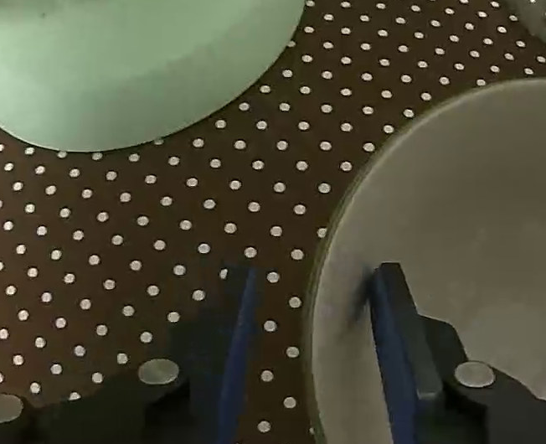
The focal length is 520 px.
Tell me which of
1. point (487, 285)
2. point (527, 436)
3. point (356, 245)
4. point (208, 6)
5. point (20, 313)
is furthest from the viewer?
point (208, 6)

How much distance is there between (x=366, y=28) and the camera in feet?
0.688

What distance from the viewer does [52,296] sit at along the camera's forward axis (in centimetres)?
17.5

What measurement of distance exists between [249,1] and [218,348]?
0.159 m

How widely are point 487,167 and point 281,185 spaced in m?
0.079

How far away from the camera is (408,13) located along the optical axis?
0.695 ft

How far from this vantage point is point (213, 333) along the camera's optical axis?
91 millimetres

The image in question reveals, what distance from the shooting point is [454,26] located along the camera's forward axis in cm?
20.8

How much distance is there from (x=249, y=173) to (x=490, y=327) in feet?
0.326

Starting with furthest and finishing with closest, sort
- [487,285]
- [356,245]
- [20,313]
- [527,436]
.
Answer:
[20,313] > [487,285] > [356,245] > [527,436]

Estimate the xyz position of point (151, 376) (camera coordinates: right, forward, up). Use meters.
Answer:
(-0.020, 0.080, -0.026)

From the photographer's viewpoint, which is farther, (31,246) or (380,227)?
(31,246)

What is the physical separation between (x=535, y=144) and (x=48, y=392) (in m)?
0.173

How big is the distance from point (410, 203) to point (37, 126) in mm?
154

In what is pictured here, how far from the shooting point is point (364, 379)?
0.108 m

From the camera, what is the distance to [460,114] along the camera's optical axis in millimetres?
116

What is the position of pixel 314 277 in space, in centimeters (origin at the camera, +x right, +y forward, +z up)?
(0.8, 10.1, -1.1)

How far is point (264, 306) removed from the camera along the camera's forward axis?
0.170 m

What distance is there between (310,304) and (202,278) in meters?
0.082

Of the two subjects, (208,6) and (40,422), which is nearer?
(40,422)

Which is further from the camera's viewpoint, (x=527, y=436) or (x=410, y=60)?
(x=410, y=60)

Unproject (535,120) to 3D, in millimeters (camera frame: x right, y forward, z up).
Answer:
(68, 120, 25)

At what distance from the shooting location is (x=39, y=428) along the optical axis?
2.85 inches
